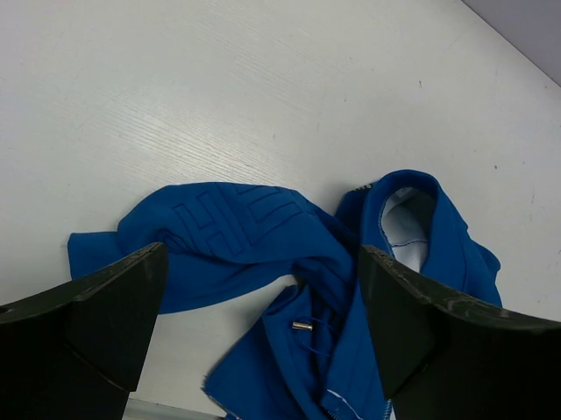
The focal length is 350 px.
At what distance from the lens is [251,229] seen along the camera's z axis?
1.235ft

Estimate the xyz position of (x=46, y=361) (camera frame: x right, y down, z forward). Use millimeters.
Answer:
(-49, 32, 72)

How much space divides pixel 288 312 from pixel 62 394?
0.996 feet

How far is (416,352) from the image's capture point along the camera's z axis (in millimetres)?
87

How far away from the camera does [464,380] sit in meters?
0.066

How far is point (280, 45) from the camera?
0.436m

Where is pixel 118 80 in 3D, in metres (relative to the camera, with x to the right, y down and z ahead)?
(-0.168, -0.144, 0.371)

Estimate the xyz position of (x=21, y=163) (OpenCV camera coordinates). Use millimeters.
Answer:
(-252, -50, 340)

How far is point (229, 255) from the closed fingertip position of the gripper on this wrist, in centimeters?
22.2

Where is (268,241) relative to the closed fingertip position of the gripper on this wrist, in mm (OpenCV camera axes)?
(0, 13, 223)

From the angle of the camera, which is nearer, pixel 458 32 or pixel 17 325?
pixel 17 325

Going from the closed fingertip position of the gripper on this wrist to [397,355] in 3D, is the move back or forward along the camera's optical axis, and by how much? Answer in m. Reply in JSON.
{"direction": "back", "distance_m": 0.048}

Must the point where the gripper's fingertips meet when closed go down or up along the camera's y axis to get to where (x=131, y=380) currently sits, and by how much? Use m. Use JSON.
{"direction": "down", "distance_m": 0.039}

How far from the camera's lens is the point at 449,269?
1.326 ft

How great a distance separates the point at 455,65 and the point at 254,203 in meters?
0.414

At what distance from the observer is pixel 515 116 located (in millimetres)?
597

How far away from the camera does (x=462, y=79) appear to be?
1.801ft

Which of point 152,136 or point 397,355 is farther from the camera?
point 152,136

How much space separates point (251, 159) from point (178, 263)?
0.494 feet

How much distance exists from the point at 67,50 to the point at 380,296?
0.397 meters

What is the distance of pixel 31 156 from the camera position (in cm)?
34.3

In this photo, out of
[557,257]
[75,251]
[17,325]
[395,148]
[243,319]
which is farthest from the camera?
[557,257]

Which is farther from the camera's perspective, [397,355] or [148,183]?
[148,183]

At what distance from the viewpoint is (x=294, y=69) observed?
1.450 ft

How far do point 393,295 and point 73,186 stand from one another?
1.167ft

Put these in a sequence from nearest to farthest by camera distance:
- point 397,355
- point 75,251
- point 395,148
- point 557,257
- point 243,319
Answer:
point 397,355 < point 75,251 < point 243,319 < point 395,148 < point 557,257

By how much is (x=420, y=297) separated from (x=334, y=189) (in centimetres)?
38.1
